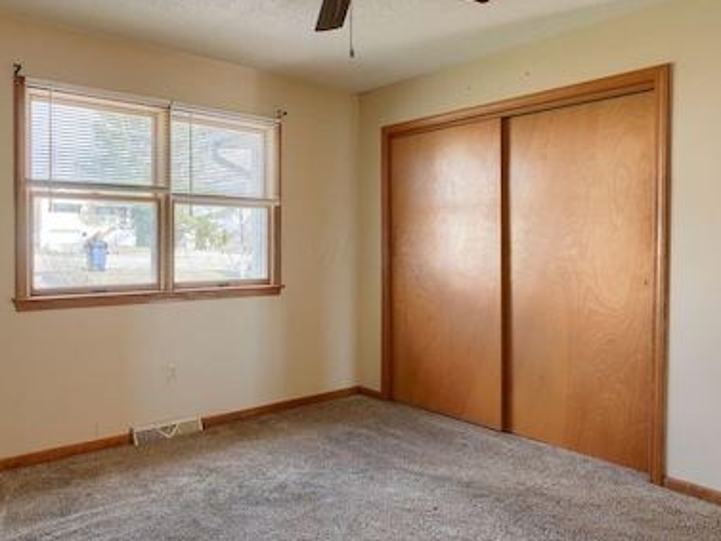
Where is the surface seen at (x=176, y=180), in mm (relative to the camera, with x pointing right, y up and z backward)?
(-1185, 578, -3415)

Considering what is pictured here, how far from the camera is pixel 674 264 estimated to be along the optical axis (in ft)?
10.1

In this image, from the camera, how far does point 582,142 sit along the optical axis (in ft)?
11.3

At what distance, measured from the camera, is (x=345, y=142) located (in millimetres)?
4504

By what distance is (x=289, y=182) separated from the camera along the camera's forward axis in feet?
13.4

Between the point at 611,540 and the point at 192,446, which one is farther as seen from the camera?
the point at 192,446

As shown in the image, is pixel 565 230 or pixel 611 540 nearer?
pixel 611 540

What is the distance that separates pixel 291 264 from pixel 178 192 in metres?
1.07

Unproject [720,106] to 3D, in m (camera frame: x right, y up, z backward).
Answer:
(1.66, 0.78, -2.91)

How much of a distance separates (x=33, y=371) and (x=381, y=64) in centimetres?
293

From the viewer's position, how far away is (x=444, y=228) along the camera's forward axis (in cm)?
409

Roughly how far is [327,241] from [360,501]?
214cm

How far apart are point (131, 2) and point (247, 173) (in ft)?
4.76

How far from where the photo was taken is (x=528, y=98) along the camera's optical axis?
3576mm

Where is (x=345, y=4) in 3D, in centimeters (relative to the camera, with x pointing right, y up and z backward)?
(-7, 106, -219)

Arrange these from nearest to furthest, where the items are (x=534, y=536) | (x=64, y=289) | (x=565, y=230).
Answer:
1. (x=534, y=536)
2. (x=64, y=289)
3. (x=565, y=230)

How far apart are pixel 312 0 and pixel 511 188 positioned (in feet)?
5.83

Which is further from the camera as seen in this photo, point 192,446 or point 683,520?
point 192,446

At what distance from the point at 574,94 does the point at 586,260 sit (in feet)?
3.14

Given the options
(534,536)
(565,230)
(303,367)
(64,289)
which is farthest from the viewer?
(303,367)

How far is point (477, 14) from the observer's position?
3.03m

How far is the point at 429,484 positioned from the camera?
117 inches

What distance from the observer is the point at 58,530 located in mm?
2233
